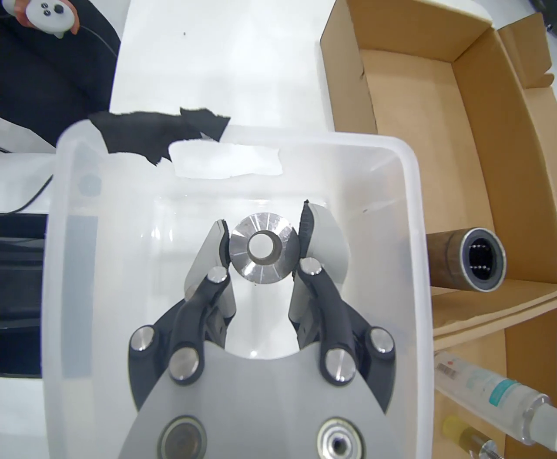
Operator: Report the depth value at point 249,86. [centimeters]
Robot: Approximately 22.5 centimeters.
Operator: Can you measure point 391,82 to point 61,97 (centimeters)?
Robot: Around 57.5 centimeters, point to point.
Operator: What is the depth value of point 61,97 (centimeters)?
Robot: Around 37.4 centimeters.
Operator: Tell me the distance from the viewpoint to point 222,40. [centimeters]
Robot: 23.0 centimeters.
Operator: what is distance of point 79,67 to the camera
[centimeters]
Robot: Close to 36.4 centimeters.
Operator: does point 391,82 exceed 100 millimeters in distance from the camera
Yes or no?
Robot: yes
